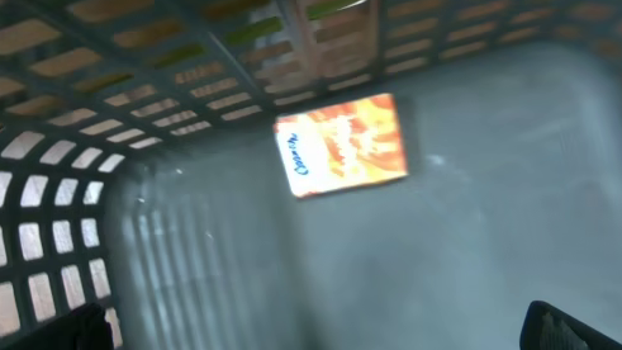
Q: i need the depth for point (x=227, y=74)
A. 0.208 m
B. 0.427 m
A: A
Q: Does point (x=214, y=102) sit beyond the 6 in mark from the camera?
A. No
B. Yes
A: B
